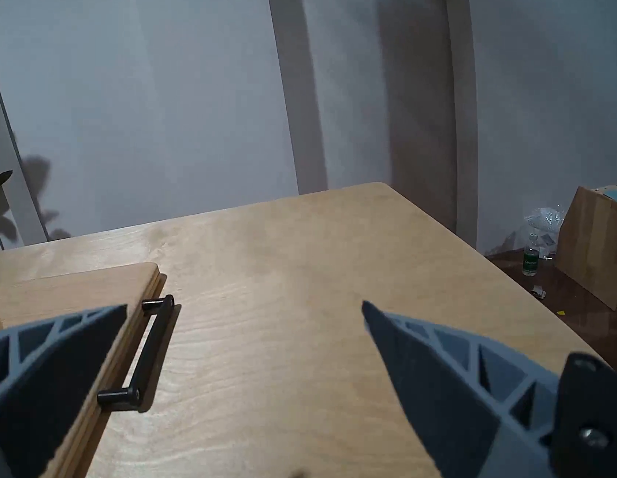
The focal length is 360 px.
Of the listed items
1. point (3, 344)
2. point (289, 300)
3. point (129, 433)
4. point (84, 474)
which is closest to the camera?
point (3, 344)

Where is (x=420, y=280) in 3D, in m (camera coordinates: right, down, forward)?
(0.095, 0.036, 0.315)

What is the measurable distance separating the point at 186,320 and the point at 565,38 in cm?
192.9

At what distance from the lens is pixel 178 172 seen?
1.442 m

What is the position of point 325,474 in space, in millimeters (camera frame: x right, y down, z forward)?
(11, 115, 173)

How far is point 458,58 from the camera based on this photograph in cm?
151.8

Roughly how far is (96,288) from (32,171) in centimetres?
162.8

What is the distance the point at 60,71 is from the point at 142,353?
166.3 centimetres

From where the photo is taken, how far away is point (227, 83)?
131.4cm

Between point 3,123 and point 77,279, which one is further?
point 3,123

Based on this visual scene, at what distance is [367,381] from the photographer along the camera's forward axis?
224 mm

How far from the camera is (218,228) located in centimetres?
47.7

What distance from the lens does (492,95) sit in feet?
4.842

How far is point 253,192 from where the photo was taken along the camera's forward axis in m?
1.509

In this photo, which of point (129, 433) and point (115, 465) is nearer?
point (115, 465)

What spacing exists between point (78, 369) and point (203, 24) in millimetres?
1447

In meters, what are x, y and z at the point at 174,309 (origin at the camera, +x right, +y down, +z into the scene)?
(-0.117, 0.065, 0.307)

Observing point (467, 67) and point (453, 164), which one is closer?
point (467, 67)

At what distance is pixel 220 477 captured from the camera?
0.567ft

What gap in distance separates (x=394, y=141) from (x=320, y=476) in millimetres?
1676

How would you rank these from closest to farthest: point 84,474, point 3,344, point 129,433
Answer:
point 3,344, point 84,474, point 129,433

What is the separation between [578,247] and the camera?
56.04 inches

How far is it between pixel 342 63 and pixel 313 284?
145.1 centimetres
